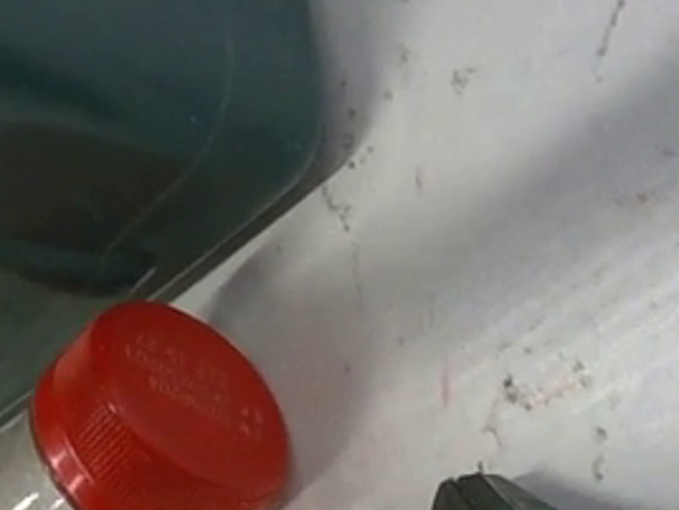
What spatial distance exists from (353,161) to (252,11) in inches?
1.18

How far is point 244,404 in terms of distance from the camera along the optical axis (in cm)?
17.2

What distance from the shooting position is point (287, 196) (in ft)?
0.642

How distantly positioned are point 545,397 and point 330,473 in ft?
0.136

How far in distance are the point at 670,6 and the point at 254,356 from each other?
8.7 cm

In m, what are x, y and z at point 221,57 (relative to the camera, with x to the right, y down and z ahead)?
(-0.018, -0.029, 0.163)

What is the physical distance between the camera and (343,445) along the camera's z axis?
0.573 ft

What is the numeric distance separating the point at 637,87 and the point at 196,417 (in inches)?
3.01

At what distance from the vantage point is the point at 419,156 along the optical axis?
17.5 cm

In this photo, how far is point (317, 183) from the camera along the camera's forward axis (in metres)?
0.190

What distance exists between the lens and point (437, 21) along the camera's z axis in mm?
178

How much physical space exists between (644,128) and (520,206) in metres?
0.020

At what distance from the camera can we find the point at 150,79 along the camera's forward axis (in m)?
0.154

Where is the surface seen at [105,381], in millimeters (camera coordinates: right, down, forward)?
(-35, 19, 160)

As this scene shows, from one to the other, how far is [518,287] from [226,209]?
5.3cm

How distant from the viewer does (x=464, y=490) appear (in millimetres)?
141

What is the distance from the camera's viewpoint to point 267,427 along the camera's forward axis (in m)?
0.173

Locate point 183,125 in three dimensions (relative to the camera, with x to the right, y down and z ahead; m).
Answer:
(-0.023, -0.019, 0.162)
